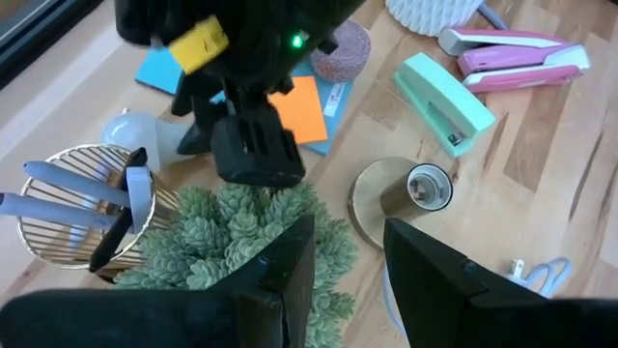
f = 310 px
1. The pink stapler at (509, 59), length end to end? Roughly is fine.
160 millimeters
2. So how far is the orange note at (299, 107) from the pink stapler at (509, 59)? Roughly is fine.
257 millimeters
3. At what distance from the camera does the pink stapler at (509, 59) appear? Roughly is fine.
365 millimeters
